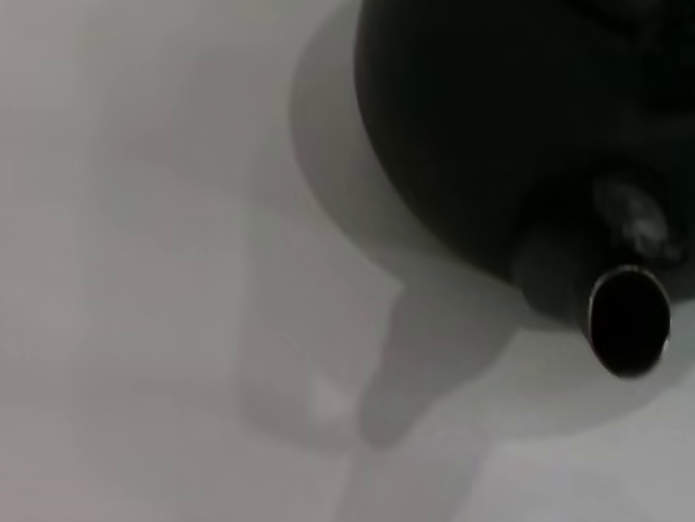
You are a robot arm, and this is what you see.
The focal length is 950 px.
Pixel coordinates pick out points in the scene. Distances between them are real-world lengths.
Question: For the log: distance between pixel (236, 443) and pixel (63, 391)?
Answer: around 1.7 inches

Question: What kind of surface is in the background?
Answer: A plain, pale grey surface

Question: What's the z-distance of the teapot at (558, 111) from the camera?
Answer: around 7.8 inches

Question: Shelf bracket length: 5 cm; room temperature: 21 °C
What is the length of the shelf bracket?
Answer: 5 cm

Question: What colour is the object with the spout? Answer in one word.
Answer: Black

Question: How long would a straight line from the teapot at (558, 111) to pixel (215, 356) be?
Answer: around 4.2 inches

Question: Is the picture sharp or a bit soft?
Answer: The picture is a bit soft and blurry.

